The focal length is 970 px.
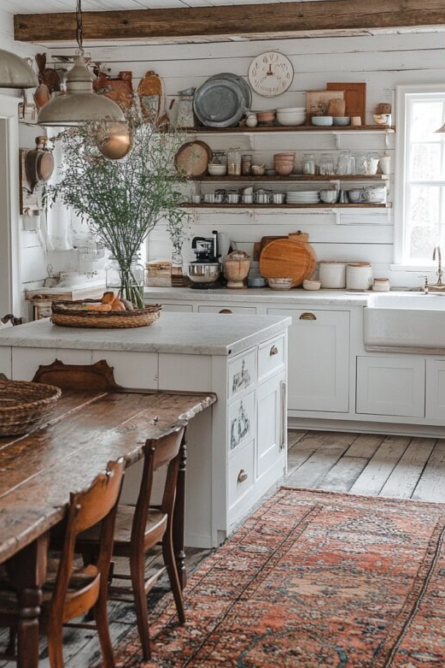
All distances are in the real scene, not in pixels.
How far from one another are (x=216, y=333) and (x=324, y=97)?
307cm

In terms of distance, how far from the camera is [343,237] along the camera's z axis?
6.97 m

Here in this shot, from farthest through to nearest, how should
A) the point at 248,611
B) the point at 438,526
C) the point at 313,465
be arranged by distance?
the point at 313,465
the point at 438,526
the point at 248,611

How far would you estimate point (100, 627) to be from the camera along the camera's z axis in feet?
8.99

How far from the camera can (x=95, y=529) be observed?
3067 mm

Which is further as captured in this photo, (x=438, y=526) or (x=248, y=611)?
(x=438, y=526)

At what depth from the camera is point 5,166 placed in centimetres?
631

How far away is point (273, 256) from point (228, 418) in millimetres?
3136

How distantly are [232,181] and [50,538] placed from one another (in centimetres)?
445

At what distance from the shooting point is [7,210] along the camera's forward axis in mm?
6339

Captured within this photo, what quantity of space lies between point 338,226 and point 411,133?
82 cm

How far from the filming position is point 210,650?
3183 mm

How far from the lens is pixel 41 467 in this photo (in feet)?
8.93

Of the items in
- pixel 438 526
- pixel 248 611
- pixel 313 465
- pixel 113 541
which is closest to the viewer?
pixel 113 541

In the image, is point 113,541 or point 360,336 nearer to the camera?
point 113,541

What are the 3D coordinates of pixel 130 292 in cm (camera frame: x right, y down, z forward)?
(-47, -21, 494)

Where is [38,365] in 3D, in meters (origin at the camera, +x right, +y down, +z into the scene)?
(-0.78, 0.13, 4.12)

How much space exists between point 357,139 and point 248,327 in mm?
2773

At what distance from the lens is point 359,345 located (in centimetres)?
627

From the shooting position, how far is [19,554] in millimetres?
2330

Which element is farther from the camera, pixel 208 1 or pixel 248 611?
pixel 208 1

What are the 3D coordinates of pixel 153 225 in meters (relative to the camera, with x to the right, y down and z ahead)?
(-0.36, -0.57, 5.05)

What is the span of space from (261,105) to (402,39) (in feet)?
3.56
